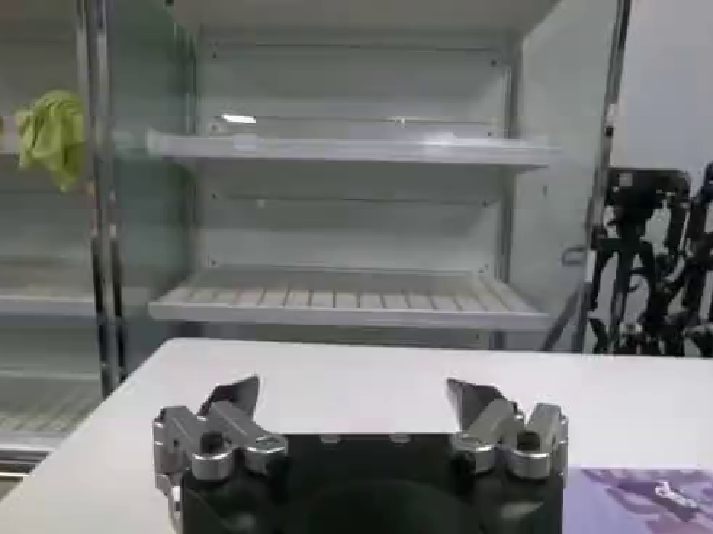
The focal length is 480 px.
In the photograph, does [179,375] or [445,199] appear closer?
[179,375]

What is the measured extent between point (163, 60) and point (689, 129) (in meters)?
1.60

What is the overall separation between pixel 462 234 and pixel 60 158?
3.421 feet

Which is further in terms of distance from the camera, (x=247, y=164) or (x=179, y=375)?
(x=247, y=164)

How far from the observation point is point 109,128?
0.89 metres

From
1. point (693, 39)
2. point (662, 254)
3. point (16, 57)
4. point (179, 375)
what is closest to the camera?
point (179, 375)

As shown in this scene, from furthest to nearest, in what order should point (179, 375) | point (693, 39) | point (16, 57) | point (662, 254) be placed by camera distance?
point (693, 39) → point (16, 57) → point (662, 254) → point (179, 375)

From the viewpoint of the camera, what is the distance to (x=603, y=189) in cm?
94.3

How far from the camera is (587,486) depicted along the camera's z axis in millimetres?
389

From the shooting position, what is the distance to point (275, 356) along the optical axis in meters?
0.66

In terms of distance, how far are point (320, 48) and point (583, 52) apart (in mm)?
677

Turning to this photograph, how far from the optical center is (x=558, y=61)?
1.11 meters

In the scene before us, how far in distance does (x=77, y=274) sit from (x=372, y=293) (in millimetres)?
780

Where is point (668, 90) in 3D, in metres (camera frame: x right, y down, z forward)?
(0.981, -0.556, 1.571)

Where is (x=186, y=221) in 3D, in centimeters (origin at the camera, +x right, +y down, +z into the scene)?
(-49.5, -13.3, 136.5)

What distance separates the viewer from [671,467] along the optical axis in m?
0.45

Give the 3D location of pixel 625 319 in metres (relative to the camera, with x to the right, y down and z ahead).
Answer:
(0.672, 0.133, 1.238)

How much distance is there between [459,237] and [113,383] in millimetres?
988

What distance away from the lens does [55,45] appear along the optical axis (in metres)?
1.28

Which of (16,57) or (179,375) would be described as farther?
(16,57)

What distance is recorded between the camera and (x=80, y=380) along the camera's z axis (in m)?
1.42

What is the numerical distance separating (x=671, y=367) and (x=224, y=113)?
3.948 feet

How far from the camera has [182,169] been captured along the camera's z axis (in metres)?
1.30
